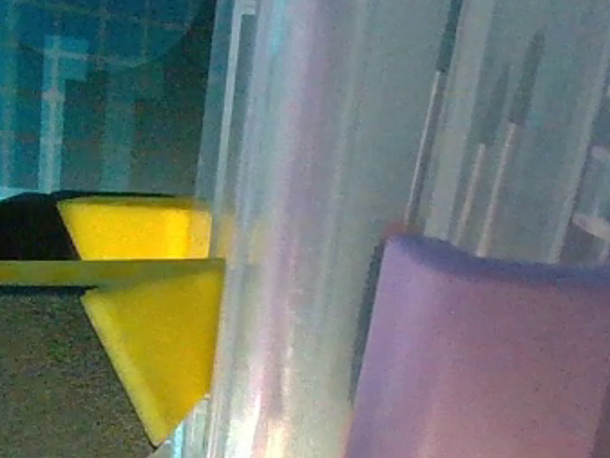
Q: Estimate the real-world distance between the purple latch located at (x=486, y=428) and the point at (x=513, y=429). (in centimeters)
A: 0.4 centimetres.
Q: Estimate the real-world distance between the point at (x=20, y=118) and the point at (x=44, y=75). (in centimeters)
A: 4.3 centimetres.
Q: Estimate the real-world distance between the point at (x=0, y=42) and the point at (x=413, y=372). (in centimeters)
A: 64.1 centimetres.
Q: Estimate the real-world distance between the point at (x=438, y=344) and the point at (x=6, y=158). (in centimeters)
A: 64.7 centimetres.
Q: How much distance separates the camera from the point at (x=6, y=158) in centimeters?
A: 66.2 centimetres.
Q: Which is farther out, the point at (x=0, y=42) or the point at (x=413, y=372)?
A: The point at (x=0, y=42).
